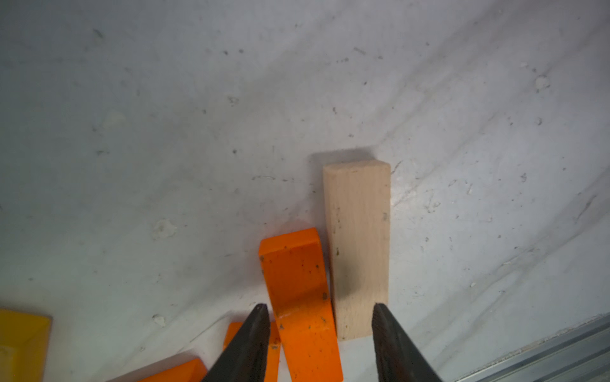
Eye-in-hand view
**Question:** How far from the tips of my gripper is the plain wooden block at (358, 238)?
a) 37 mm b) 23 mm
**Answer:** a

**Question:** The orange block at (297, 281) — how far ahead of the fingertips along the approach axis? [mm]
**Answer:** 12 mm

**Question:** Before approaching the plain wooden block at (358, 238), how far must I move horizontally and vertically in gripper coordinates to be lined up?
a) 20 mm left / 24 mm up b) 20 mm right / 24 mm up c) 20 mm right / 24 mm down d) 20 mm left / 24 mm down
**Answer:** b

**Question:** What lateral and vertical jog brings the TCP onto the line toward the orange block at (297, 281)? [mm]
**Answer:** 9 mm left / 6 mm up

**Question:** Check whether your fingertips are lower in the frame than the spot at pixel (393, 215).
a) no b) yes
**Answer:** b

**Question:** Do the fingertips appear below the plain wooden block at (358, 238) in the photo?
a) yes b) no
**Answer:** a

